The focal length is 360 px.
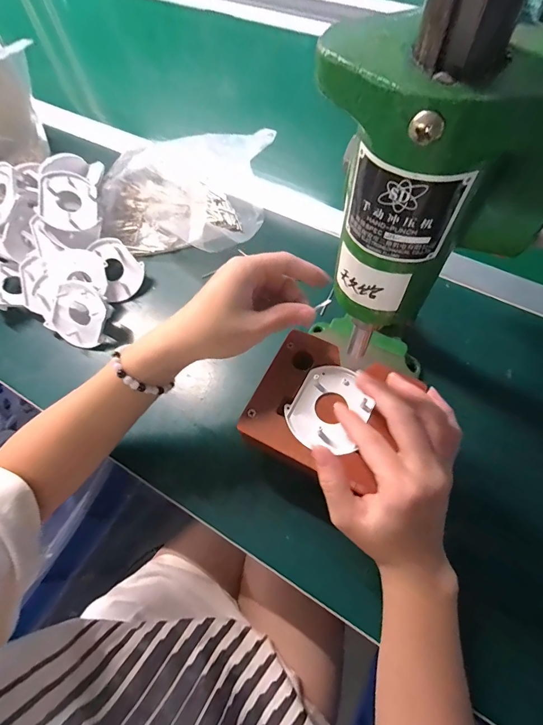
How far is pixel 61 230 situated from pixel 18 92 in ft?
0.646

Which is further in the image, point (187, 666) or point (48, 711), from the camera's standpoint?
point (187, 666)

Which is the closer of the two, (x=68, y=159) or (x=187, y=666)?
(x=187, y=666)

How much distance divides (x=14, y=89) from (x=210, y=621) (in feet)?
2.104

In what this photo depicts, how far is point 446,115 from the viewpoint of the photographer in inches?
3.41

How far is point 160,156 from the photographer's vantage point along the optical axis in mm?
457

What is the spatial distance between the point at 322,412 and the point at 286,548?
124mm

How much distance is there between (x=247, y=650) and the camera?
366 millimetres

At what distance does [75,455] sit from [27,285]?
0.226 m

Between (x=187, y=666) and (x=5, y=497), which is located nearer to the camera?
(x=5, y=497)

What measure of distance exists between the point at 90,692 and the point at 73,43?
174.4 centimetres

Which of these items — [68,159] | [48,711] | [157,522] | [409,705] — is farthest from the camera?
[157,522]

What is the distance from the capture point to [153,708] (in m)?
0.308

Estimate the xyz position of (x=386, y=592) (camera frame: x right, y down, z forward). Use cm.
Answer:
(7.7, 15.4, 24.2)

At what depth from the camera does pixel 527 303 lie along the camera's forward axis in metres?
0.394

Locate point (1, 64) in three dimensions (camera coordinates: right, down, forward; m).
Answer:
(-0.301, -0.332, 0.401)

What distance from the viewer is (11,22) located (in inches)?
42.50

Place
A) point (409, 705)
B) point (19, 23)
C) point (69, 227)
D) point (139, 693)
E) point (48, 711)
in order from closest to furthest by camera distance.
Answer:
point (409, 705) → point (48, 711) → point (139, 693) → point (69, 227) → point (19, 23)

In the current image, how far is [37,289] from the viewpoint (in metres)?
0.395

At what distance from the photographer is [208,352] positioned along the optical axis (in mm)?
250

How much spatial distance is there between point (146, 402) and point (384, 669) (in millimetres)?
255

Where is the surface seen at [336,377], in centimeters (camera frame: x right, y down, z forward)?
(5.2, 1.2, 29.1)

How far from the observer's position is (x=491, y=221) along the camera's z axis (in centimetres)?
12.7
